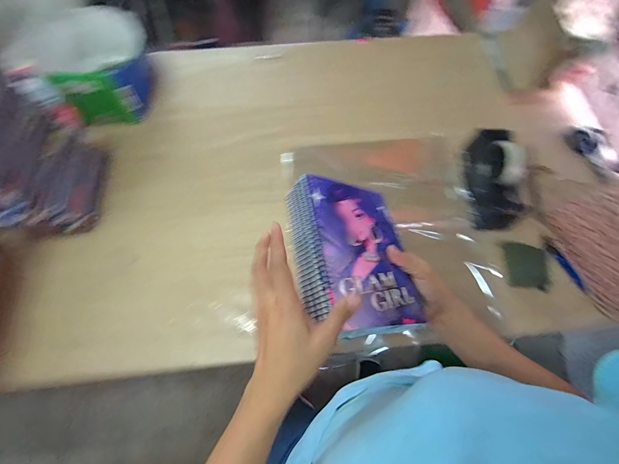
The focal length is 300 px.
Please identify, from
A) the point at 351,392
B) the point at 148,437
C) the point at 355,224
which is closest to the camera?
the point at 355,224

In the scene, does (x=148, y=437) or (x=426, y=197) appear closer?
(x=426, y=197)

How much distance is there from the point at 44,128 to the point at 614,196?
3.506 feet

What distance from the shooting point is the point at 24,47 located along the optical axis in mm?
776

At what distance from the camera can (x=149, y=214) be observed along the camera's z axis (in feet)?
2.52

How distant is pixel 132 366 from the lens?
1.803ft

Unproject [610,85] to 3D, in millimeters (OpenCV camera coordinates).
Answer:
(793, -386, 777)

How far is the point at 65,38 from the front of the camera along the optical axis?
32.65 inches

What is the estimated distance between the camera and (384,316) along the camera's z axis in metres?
0.33

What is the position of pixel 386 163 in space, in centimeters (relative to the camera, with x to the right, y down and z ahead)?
(20.0, -17.8, 76.7)

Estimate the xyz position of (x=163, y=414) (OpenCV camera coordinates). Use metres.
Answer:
(-0.674, 0.845, 1.367)

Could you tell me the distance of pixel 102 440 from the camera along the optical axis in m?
1.37

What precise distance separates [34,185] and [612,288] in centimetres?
110.3

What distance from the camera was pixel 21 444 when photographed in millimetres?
1456

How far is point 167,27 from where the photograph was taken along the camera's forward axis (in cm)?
216.5

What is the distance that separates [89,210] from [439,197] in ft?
2.60

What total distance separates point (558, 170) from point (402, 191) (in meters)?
0.45

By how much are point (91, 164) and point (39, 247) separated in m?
0.25

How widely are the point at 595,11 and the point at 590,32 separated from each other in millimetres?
50

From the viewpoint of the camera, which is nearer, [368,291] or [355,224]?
[368,291]

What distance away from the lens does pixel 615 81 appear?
2.520 feet

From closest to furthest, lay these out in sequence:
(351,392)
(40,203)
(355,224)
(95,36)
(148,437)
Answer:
(355,224), (351,392), (40,203), (95,36), (148,437)

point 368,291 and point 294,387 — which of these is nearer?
point 294,387
